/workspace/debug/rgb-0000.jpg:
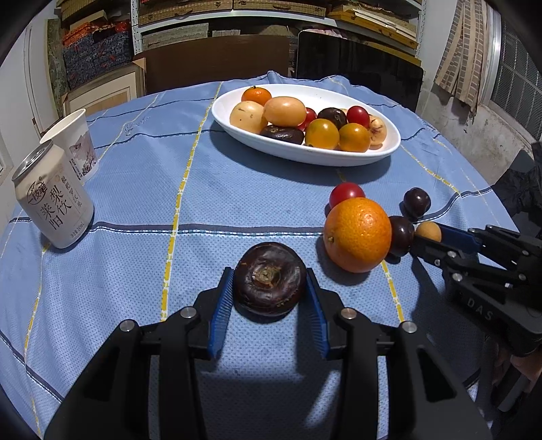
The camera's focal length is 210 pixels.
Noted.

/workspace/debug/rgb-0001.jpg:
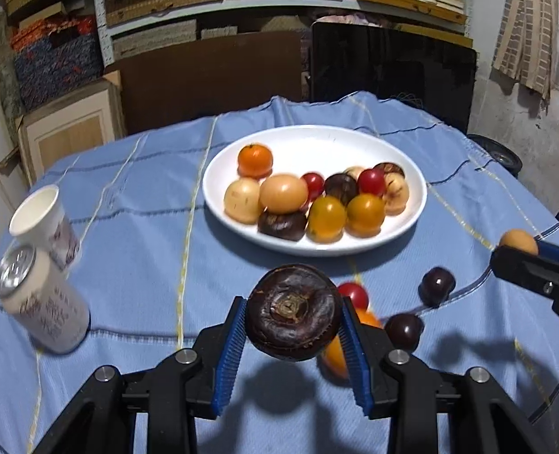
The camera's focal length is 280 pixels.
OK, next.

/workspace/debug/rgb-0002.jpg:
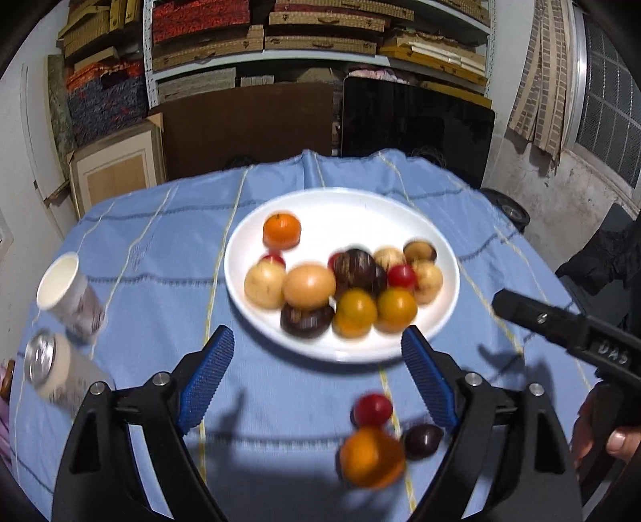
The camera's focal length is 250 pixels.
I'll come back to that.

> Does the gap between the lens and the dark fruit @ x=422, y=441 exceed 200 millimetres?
No.
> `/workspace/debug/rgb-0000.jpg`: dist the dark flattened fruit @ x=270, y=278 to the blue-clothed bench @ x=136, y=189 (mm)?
162
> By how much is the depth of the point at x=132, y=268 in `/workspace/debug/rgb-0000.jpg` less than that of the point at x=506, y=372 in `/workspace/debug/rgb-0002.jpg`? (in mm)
48
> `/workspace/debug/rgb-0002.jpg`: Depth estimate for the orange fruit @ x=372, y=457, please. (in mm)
111
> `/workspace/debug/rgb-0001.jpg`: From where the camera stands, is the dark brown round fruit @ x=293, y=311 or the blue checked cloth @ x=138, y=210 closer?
dark brown round fruit
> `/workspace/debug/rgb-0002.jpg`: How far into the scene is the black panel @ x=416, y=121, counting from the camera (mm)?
1016
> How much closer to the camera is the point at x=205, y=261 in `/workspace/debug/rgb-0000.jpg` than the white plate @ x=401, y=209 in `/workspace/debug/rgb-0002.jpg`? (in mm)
190
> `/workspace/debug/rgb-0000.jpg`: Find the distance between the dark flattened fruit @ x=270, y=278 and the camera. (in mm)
107
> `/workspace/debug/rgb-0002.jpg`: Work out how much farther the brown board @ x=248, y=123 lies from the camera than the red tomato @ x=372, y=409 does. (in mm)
831
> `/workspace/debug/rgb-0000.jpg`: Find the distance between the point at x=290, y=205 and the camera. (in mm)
171
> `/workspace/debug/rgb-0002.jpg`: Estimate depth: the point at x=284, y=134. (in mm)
1047
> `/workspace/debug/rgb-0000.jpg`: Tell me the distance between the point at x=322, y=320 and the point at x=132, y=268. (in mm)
131
